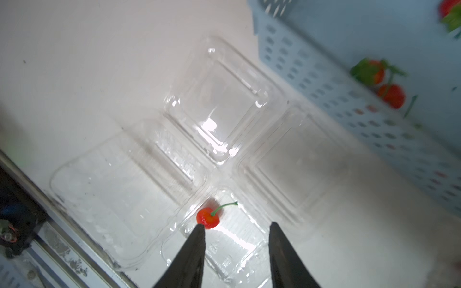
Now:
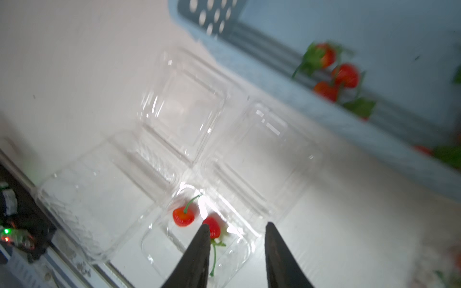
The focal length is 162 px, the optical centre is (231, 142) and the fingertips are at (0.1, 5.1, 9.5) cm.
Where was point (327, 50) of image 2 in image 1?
[380, 68]
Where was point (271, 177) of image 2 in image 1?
[303, 185]
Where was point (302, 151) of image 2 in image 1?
[335, 161]
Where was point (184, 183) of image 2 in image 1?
[211, 183]
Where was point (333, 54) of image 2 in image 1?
[383, 74]
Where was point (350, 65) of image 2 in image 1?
[399, 87]
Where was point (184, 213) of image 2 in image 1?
[211, 215]
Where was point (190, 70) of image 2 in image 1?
[228, 63]
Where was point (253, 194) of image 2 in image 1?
[284, 200]
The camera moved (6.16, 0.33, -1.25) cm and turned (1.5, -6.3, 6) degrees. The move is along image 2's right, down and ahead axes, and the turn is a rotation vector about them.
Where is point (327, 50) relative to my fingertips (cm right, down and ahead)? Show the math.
In image 1: (380, 68)
Lens distortion: small
Without the rotation = (380, 68) rotated by (-1.5, 6.3, -6) degrees = (404, 47)
Parallax in x = 404 - 327 = 77 px
Pixels from centre = 404 - 231 = 173 px
Depth = (focal length * move right - pixels from centre * move ahead) / parallax = (162 * 6.16 - 173 * (-1.25)) / 77 = (997.92 - (-216.25)) / 77 = 1214.17 / 77 = 15.8 cm
Right of the camera ~ 9.4 cm
Down from the camera ~ -8.5 cm
Offset = (right, down, depth) - fingertips = (9.4, -8.5, 15.8) - (0.1, 5.1, 9.5) = (9.3, -13.6, 6.3) cm
Between the fingers? no
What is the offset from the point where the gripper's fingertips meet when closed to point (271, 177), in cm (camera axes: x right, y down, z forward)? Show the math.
In image 1: (303, 185)
Lens distortion: small
Without the rotation = (303, 185) rotated by (-1.5, 6.3, -6) degrees = (331, 183)
Parallax in x = 331 - 271 = 60 px
Pixels from centre = 331 - 231 = 100 px
Depth = (focal length * move right - pixels from centre * move ahead) / parallax = (162 * 6.16 - 100 * (-1.25)) / 60 = (997.92 - (-125)) / 60 = 1122.92 / 60 = 18.7 cm
Right of the camera ~ 4.6 cm
Down from the camera ~ 3.8 cm
Offset = (right, down, depth) - fingertips = (4.6, 3.8, 18.7) - (0.1, 5.1, 9.5) = (4.5, -1.3, 9.2) cm
Between the fingers? no
